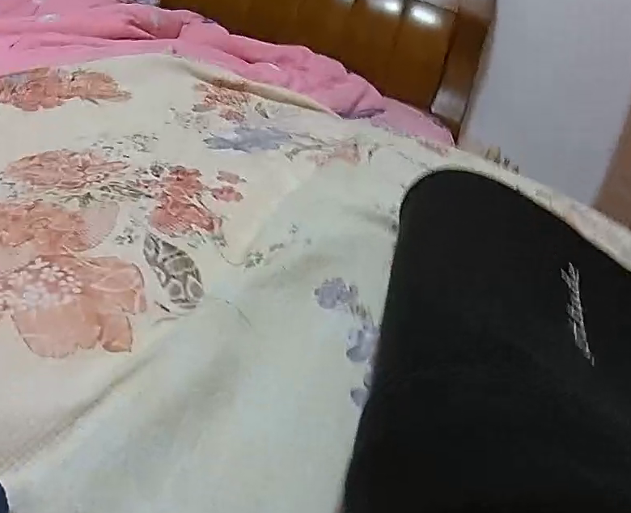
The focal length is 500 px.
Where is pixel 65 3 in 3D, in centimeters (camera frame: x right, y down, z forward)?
(-69.0, -80.2, 123.5)

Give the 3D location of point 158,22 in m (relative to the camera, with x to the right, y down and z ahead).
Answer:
(-0.407, -0.685, 1.267)

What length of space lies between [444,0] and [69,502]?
5.975ft

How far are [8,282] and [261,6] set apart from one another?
1760mm

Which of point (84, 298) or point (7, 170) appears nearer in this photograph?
point (84, 298)

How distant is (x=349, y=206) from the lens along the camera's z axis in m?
0.300

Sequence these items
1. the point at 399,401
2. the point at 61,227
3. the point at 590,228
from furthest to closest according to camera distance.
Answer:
the point at 590,228, the point at 61,227, the point at 399,401

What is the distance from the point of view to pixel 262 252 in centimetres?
22.0

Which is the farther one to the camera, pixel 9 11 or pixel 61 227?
pixel 9 11

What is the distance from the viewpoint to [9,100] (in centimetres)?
30.5

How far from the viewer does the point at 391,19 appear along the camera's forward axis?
1.588m

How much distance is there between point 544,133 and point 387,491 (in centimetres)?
190.7

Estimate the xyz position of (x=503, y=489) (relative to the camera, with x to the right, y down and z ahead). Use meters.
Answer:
(0.036, 0.040, 0.079)

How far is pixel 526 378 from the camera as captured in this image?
4.57 inches

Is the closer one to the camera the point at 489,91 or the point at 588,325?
the point at 588,325

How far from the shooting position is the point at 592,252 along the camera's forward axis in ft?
0.711

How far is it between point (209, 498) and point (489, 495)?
2.69 inches

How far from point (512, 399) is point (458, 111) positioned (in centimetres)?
172.2

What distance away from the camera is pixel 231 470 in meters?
0.120

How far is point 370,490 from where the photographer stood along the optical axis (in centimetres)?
9.8

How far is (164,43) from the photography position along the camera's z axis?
113.7cm

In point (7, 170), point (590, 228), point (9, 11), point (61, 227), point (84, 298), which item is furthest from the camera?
point (9, 11)

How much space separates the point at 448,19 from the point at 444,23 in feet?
0.074
